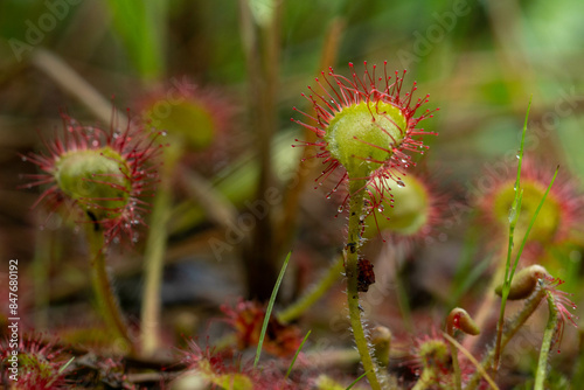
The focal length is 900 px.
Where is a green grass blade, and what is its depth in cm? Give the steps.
Pixel: (270, 310)
Opposite edges: (254, 367), (289, 252)
Size in the image = √((289 - 254)² + (367 - 252)²) = 120 px
Physical size ≈ 1.2 cm
Distance from the camera = focal length · physical size / size in the image = 900 · 1.2 / 120 = 9.0 cm
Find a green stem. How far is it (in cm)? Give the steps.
Pixel: (157, 256)
Opposite edges: (145, 354), (173, 146)
Size in the image = √((173 - 145)² + (354 - 146)²) = 210 px
Physical size ≈ 3.1 cm
Distance from the camera = focal length · physical size / size in the image = 900 · 3.1 / 210 = 13.3 cm
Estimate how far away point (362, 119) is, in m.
0.089
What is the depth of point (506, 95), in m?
0.179
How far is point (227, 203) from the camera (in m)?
0.152
